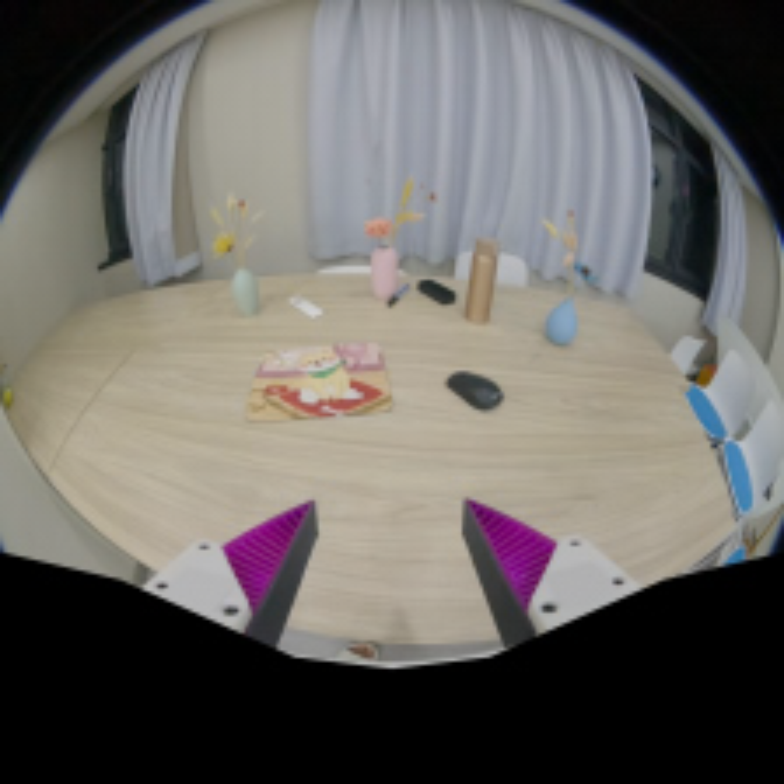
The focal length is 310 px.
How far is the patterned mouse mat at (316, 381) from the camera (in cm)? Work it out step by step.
Actual span ≈ 25.3 cm
Endpoints: (254, 387), (387, 376)
Span in pixels = √((387 − 254)² + (387 − 376)²) = 133 px
Distance from the camera = focal length × actual span ÷ span in pixels = 310 × 25.3 ÷ 133 = 59.0 cm
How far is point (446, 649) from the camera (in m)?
0.623
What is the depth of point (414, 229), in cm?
120.9
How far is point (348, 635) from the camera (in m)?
0.248
